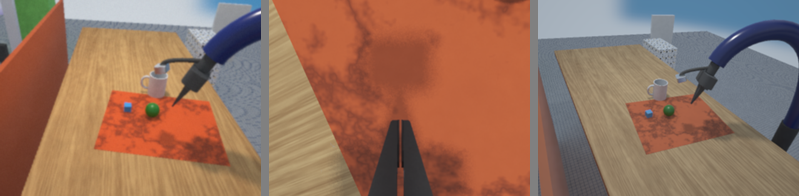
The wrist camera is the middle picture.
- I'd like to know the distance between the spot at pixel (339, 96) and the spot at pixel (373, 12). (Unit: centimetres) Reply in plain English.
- The segment joining the spot at pixel (339, 96) and the spot at pixel (373, 12) has a length of 8.9 centimetres.
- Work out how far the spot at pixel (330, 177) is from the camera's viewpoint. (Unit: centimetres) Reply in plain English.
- From the viewpoint of this photo, the spot at pixel (330, 177) is 29.7 centimetres away.
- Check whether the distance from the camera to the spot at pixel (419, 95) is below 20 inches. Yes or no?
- Yes
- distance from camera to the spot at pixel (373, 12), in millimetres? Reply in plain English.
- The estimated depth of the spot at pixel (373, 12) from the camera is 218 millimetres.
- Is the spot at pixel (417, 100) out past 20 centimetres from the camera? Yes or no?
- Yes
